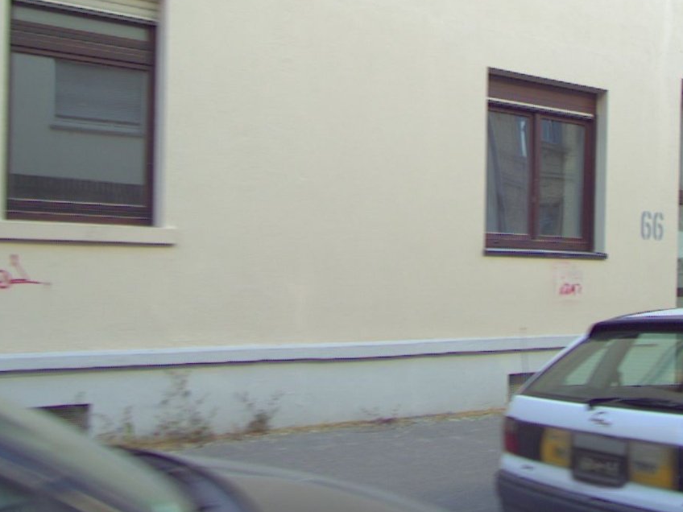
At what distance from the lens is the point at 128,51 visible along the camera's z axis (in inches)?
228

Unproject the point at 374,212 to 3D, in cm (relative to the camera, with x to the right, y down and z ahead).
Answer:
(28, -36, 683)

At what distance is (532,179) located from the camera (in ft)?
26.8

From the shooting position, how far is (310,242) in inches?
256

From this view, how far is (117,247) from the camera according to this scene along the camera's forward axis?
566cm

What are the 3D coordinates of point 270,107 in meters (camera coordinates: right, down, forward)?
(-0.58, -1.14, 6.30)

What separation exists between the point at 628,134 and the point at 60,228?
6.00 metres

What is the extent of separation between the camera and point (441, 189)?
723cm

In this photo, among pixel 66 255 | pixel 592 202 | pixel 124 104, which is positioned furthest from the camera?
pixel 124 104

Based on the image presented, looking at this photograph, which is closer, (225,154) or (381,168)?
(225,154)

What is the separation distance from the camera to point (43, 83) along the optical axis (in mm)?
10604

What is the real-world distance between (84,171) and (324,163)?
15.7 feet

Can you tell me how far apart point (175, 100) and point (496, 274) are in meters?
3.47

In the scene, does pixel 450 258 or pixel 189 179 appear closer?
pixel 189 179

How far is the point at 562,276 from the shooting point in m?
8.09

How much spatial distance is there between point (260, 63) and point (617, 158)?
4.21 meters

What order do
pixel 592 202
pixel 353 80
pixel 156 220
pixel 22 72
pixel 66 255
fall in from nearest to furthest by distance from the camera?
1. pixel 66 255
2. pixel 156 220
3. pixel 353 80
4. pixel 592 202
5. pixel 22 72

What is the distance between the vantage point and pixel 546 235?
323 inches

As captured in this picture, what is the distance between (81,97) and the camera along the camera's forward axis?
33.1ft

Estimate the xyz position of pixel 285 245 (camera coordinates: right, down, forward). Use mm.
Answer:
(-455, -77, 6389)

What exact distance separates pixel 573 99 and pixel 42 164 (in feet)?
22.4

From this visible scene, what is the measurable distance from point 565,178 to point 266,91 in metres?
3.96

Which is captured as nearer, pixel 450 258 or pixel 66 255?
pixel 66 255
